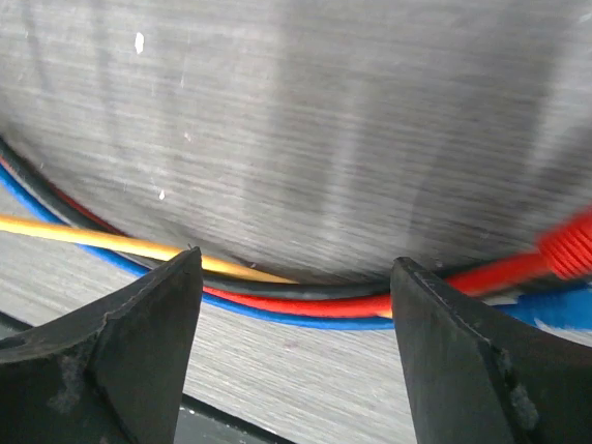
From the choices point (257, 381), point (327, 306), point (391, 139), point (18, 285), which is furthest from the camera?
point (18, 285)

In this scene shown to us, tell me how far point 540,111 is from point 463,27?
3.2 cm

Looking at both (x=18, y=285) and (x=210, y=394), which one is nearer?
(x=210, y=394)

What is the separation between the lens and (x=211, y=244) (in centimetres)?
19.6

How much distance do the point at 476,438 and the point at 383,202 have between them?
8.9 cm

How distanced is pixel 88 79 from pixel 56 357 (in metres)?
0.146

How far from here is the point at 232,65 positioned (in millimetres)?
153

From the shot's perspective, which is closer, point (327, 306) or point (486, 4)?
point (486, 4)

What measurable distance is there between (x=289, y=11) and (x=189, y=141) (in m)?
0.064

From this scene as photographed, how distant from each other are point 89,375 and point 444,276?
0.396 ft

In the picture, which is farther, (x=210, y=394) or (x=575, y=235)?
(x=210, y=394)

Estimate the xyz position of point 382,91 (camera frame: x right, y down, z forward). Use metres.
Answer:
(0.027, -0.040, 0.137)

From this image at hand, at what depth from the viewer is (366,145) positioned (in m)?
0.147

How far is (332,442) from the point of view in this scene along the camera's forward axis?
0.227m

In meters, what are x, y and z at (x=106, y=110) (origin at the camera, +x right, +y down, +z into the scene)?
(-0.078, -0.046, 0.184)

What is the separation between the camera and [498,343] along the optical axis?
75 mm

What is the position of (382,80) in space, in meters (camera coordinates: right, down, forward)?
(0.026, -0.043, 0.136)

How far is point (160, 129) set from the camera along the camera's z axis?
178mm

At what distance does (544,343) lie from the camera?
7.6 centimetres

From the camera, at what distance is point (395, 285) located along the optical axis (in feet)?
0.470

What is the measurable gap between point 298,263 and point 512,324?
0.341 feet

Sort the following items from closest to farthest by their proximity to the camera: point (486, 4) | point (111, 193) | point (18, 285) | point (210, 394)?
point (486, 4) → point (111, 193) → point (210, 394) → point (18, 285)

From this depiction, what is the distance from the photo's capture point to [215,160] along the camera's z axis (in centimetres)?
17.4
